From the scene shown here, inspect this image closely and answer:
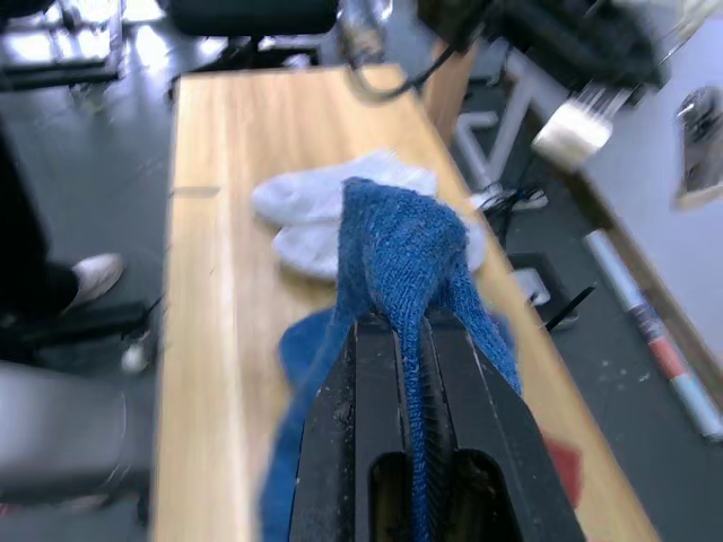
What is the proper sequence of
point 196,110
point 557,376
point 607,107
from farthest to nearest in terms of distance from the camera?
point 196,110 > point 557,376 > point 607,107

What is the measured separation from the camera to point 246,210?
425 mm

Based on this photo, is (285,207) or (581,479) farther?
(285,207)

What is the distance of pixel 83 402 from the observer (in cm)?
36.2

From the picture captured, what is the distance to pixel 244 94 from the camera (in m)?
0.559

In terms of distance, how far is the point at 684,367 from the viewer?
1072mm

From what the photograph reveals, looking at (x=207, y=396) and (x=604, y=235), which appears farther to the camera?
(x=604, y=235)

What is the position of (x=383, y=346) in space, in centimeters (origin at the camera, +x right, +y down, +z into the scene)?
(0.4, 1.3, 7.9)

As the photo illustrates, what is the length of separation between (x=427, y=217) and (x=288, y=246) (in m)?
0.295

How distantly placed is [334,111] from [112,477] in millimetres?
447

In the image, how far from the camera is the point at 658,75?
0.162 metres

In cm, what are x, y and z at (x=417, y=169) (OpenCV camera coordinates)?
(5.9, -10.9, 47.6)

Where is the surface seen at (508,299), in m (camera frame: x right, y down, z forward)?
(0.126, 0.024, 0.381)

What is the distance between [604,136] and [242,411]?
26.6cm

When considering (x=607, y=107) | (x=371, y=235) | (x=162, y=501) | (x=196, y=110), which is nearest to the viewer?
(x=371, y=235)

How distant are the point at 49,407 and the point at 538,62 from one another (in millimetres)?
401

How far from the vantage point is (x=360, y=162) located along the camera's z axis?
47.8cm

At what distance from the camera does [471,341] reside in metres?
0.080

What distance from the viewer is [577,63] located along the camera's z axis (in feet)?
0.527

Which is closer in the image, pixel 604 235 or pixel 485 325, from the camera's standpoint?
pixel 485 325

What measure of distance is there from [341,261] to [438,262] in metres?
0.034

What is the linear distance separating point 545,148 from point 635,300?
4.031 ft

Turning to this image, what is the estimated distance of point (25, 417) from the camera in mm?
325
